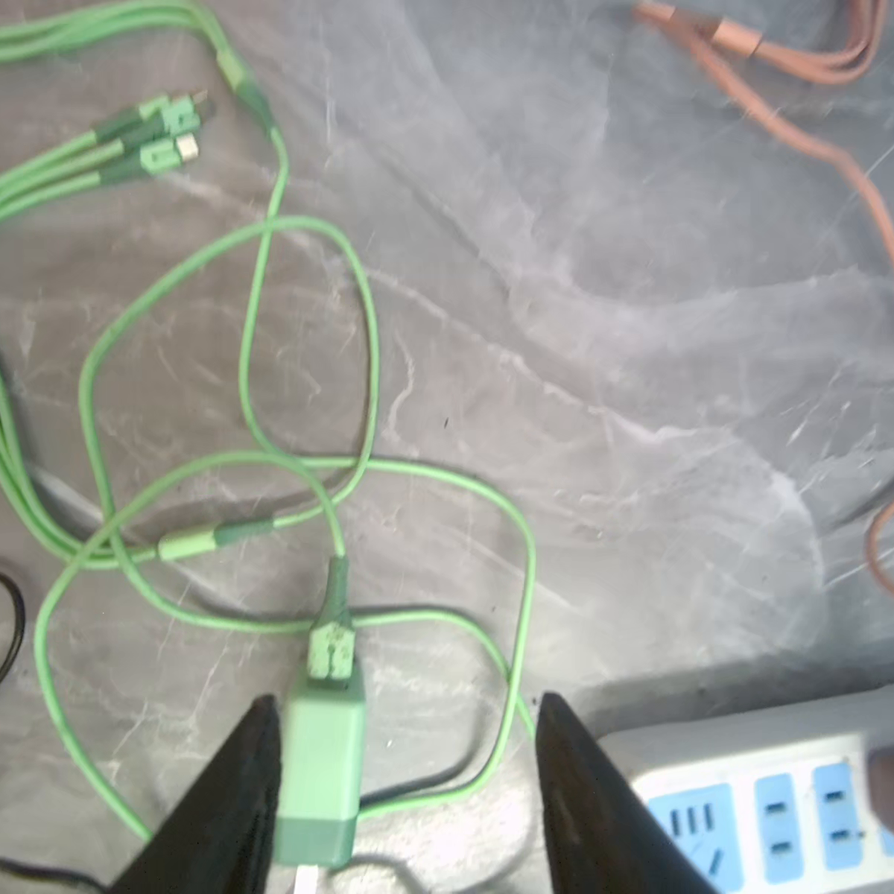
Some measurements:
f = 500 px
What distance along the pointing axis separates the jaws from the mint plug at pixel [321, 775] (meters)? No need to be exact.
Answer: 0.03 meters.
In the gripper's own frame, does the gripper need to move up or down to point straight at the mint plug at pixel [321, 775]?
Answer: You'd move down.
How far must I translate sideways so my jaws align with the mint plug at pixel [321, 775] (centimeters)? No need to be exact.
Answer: Something like 3 centimeters left.
